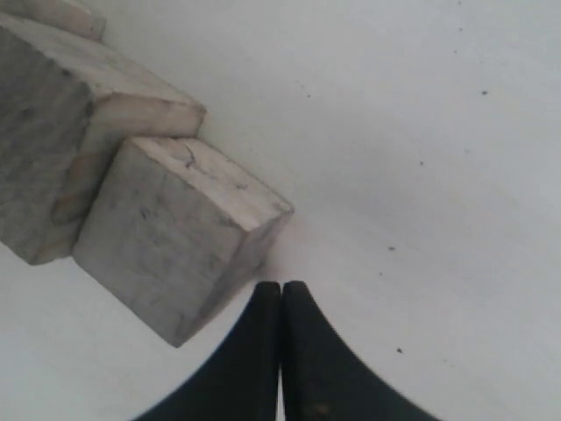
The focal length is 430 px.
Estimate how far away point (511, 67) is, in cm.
11.2
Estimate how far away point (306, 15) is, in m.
0.128
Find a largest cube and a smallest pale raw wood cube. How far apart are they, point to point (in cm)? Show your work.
Largest cube: pixel (74, 96), depth ≈ 9.8 cm
Smallest pale raw wood cube: pixel (181, 227), depth ≈ 10.5 cm
Difference across the image ≈ 3.7 cm
Depth difference = 10.5 − 9.8 = 0.7 cm
Distance = √(difference across the image² + depth difference²) = √(3.7² + 0.7²) = 3.8 cm
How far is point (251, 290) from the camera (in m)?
0.144
